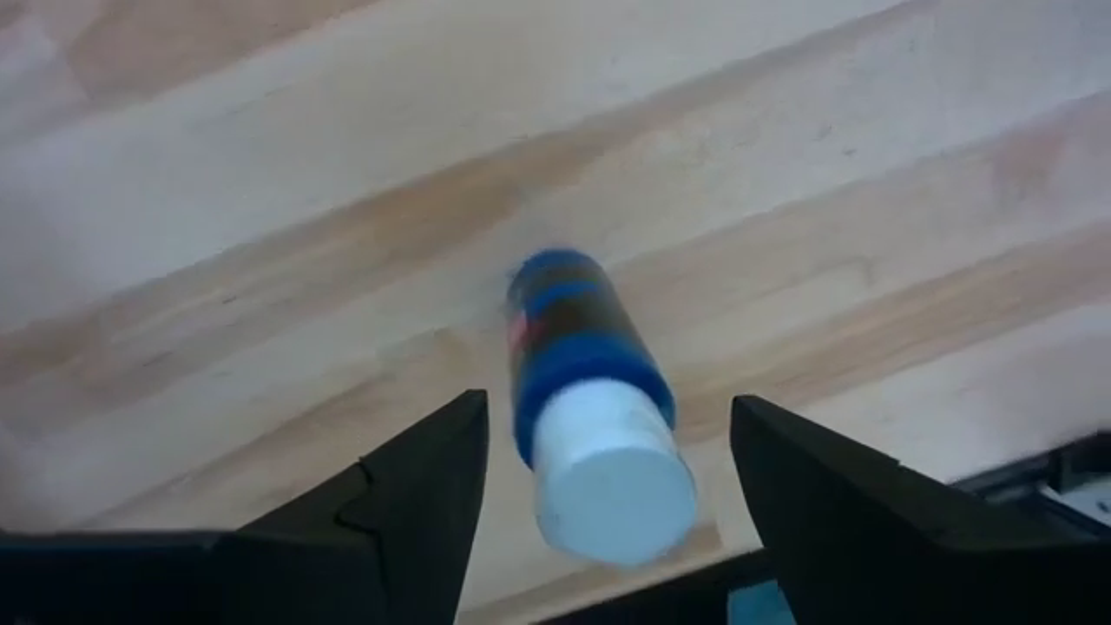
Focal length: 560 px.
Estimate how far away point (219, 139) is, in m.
0.154
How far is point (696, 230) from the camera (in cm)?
17.8
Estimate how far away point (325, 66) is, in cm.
15.0
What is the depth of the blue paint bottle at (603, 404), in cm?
11.2
